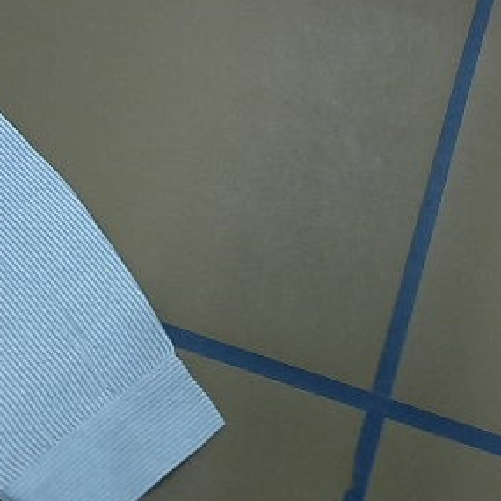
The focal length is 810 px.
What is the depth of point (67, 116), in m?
0.46
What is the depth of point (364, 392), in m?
0.41
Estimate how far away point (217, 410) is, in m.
0.41
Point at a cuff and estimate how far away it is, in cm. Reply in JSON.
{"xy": [162, 419], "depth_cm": 40.1}
